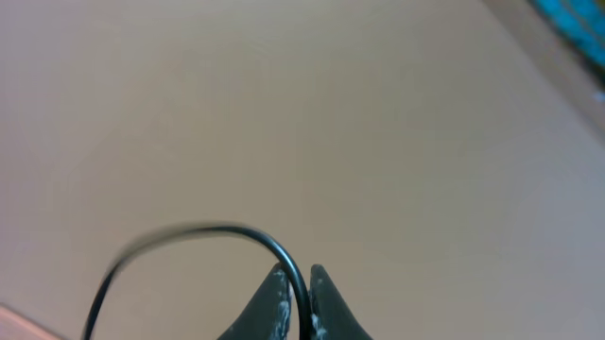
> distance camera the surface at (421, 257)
around 439mm
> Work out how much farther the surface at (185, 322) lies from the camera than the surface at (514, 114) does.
around 77mm
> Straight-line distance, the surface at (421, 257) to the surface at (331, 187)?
around 170mm
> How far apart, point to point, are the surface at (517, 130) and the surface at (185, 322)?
around 543mm
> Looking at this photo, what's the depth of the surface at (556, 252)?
around 440mm
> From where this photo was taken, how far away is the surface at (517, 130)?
around 393mm
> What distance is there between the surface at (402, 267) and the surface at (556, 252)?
around 225mm
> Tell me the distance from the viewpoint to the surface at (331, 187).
around 410mm
